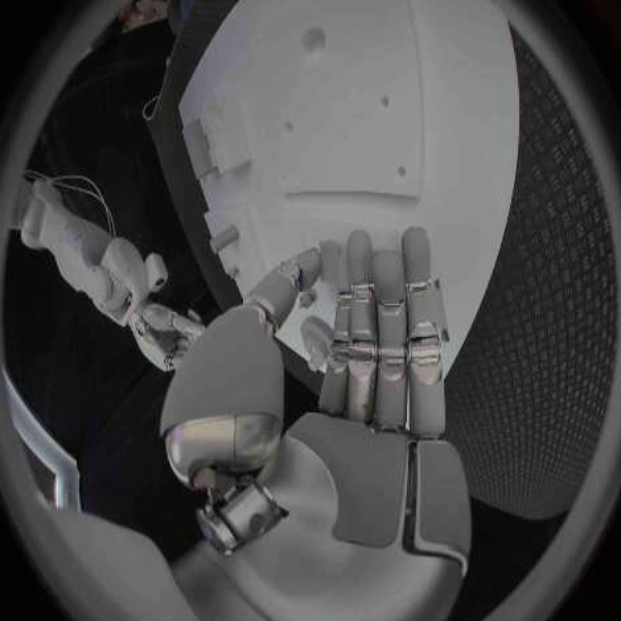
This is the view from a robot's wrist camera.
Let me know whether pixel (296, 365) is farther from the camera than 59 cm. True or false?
False.
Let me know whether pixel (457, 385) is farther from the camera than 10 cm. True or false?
True.
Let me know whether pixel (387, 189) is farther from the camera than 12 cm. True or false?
False.
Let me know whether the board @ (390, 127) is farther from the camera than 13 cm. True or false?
False.
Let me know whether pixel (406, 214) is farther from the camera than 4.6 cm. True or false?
True.
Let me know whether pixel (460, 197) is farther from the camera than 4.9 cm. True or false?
True.
